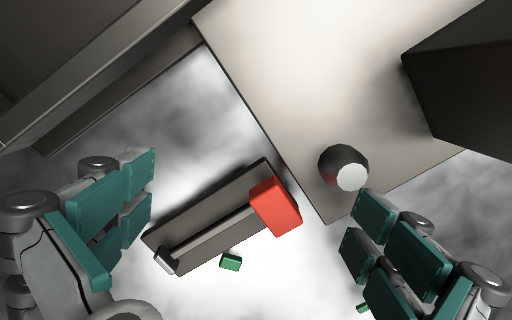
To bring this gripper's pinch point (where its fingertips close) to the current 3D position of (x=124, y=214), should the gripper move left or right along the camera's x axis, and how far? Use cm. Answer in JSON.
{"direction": "left", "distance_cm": 6.3}

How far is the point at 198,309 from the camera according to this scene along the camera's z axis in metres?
0.24

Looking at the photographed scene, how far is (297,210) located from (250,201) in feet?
0.11

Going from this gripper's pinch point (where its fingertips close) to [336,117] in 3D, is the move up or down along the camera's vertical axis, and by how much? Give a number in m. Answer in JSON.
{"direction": "up", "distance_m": 0.053}

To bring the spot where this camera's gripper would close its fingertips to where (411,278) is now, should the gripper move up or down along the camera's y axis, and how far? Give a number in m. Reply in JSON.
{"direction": "down", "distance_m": 0.021}

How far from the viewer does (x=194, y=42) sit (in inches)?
5.86

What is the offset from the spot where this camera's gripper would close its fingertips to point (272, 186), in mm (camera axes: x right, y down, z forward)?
(11, -10, 3)

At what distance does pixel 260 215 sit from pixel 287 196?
2.1cm

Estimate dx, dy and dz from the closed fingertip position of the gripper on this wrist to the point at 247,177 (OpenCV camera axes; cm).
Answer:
(-0.5, -1.3, 3.1)

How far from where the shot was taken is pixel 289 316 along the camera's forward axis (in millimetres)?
247

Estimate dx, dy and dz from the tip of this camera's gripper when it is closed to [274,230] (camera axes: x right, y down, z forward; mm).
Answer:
(13, 20, 11)

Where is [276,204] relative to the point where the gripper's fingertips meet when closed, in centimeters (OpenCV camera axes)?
(1.4, 0.2, 0.5)

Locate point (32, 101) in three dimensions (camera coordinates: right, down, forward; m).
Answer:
(-0.114, -0.030, 0.124)

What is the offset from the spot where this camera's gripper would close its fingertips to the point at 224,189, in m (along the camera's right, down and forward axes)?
(-0.023, -0.004, 0.034)

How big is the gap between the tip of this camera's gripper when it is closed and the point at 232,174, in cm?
5.3

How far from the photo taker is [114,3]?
0.14 m

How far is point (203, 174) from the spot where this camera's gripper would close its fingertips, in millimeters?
64

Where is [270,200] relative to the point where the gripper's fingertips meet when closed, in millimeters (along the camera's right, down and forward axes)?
(10, -1, 4)

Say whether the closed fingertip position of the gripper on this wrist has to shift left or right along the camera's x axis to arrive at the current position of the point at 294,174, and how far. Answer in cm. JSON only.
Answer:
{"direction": "right", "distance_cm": 2.7}

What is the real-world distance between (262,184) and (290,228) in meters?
0.03
